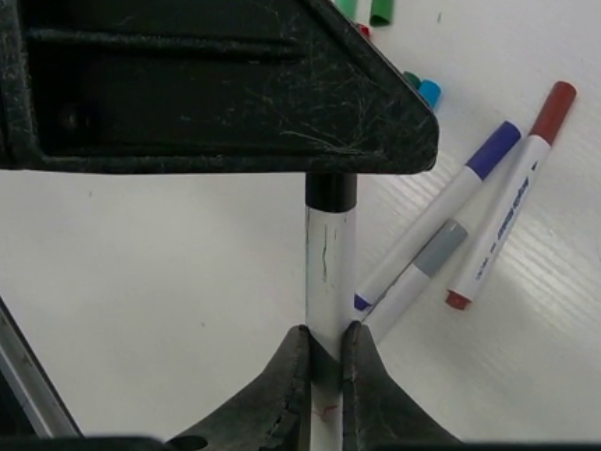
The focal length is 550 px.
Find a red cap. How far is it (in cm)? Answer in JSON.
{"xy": [561, 98], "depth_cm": 26.6}
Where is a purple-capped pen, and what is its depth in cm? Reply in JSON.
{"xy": [467, 179], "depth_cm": 27.7}
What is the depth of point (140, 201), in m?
0.370
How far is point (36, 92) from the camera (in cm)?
9.7
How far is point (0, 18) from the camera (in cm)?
9.1
